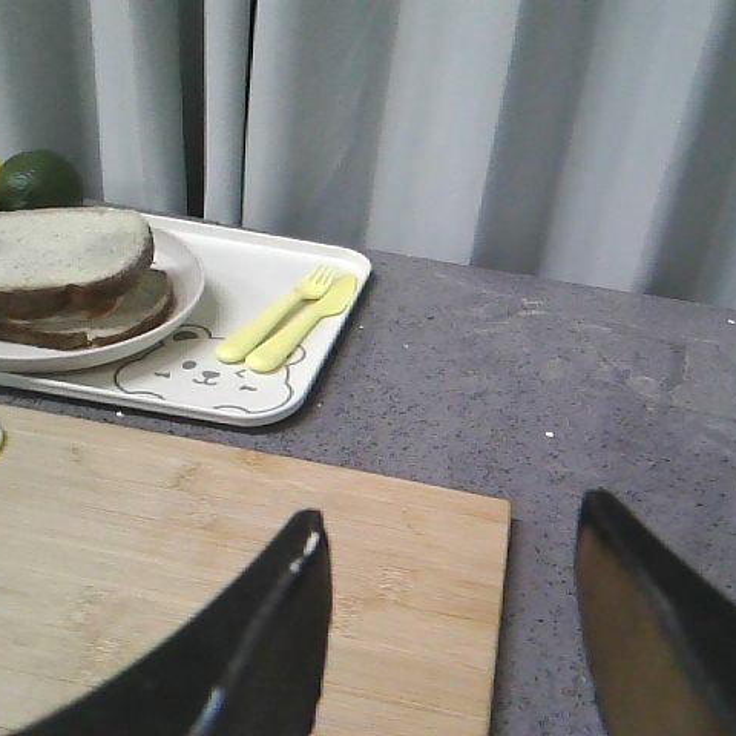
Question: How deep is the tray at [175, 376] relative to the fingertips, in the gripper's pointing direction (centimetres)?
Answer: 36.1

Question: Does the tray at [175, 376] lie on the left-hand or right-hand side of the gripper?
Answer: left

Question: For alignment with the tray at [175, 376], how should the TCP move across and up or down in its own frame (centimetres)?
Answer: left: 18.2 and down: 12.0

